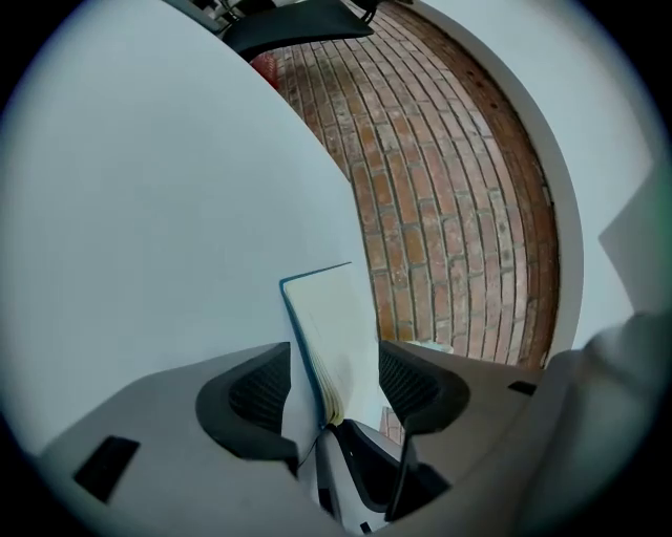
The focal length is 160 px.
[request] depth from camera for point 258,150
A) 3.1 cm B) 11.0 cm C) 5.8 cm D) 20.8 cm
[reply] B)
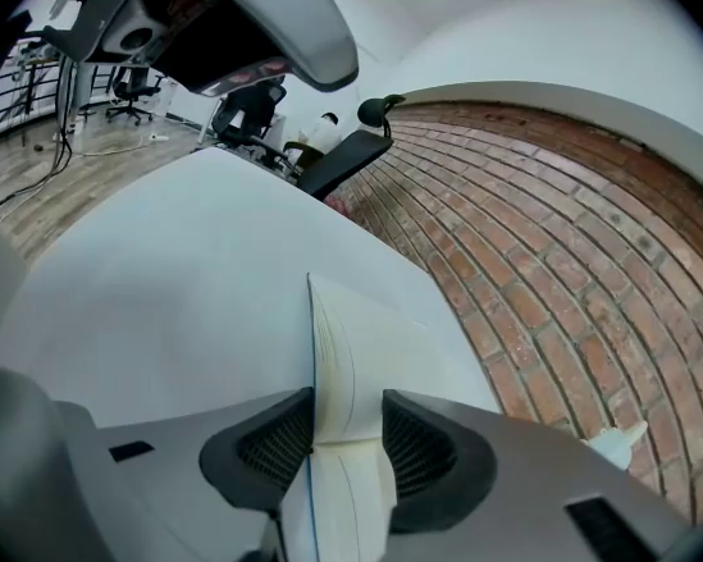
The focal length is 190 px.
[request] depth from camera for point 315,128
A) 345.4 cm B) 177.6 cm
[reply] B)
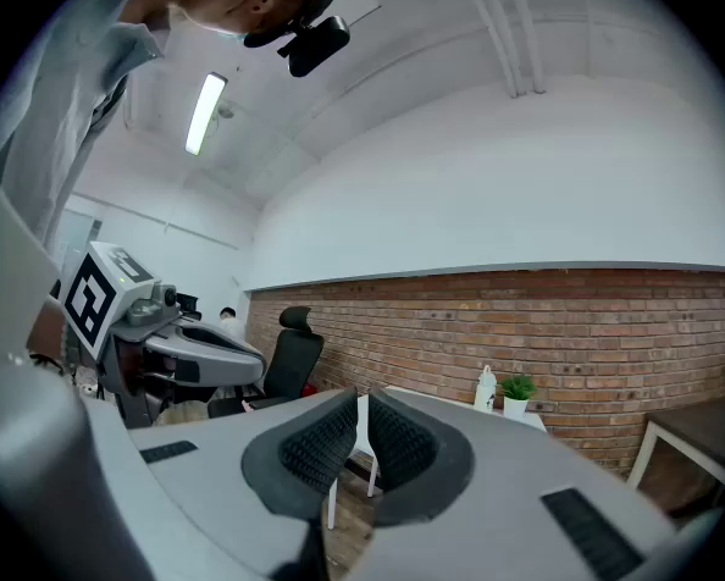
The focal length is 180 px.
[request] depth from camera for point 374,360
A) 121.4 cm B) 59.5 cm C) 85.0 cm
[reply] A)
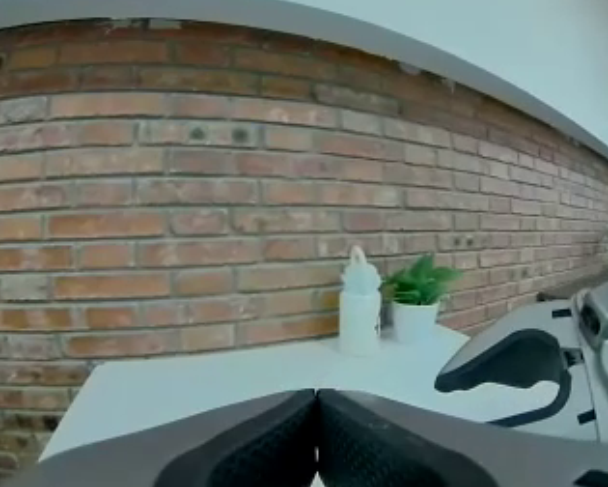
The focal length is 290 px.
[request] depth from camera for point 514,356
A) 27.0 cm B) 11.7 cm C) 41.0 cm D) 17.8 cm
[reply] D)
